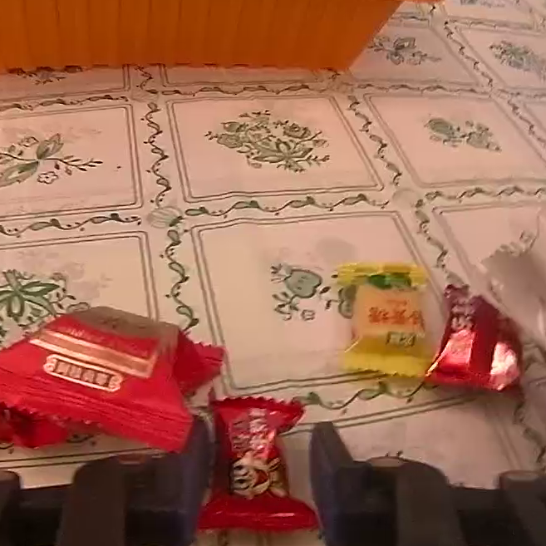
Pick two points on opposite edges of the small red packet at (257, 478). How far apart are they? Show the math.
Physical size: about 3.3 cm
Edge pixels: (257, 397), (257, 530)
Apparent size = 530 - 397 = 133 px
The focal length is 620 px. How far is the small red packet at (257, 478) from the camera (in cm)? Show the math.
Depth = focal length * physical size / apparent size = 620 * 3.3 / 133 = 15.4 cm
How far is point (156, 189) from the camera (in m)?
0.24
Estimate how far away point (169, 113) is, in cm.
28.0
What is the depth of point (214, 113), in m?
0.28
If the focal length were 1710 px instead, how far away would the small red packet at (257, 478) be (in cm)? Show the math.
Depth = focal length * physical size / apparent size = 1710 * 3.3 / 133 = 42.4 cm
